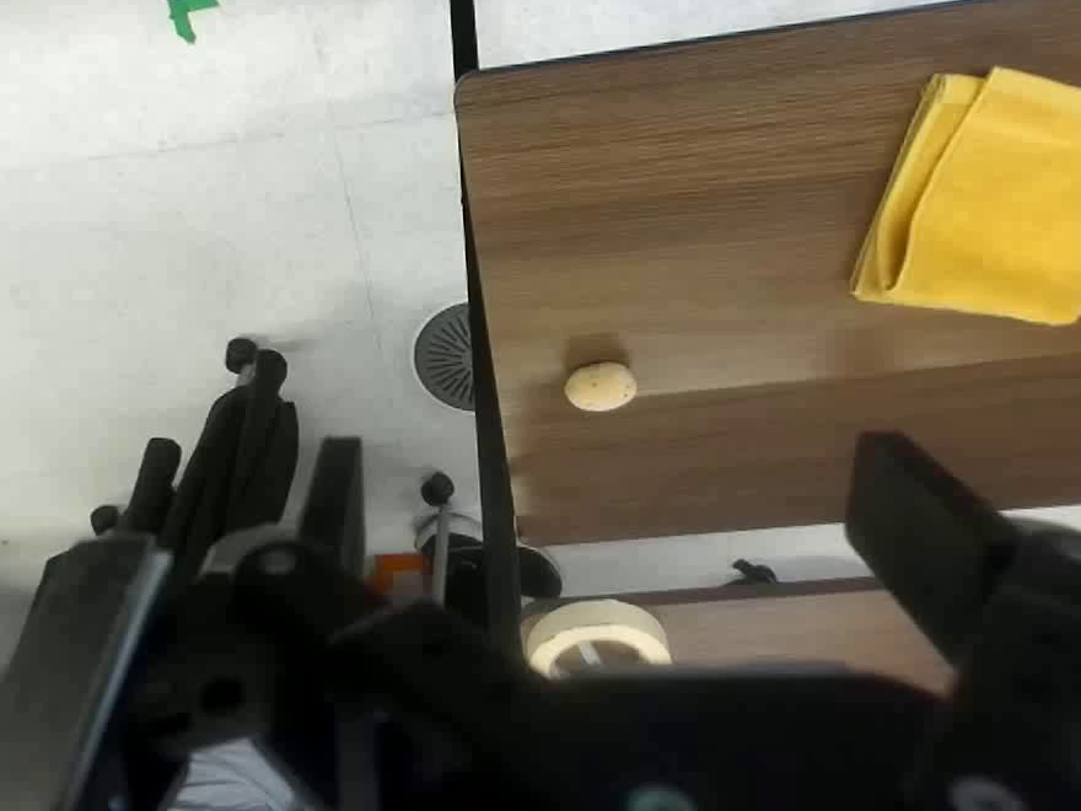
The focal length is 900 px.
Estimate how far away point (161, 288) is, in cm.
155.8
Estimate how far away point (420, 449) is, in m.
1.753
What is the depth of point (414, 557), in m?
1.888
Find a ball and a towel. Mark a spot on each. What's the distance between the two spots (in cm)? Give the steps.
Ball: at (601, 387), depth ≈ 75.4 cm
Towel: at (1026, 203), depth ≈ 65.0 cm
Offset across the image ≈ 32.0 cm
Depth offset = 75.4 − 65.0 = 10.4 cm
Distance = √(offset across the image² + depth offset²) = √(32.0² + 10.4²) = 33.6 cm
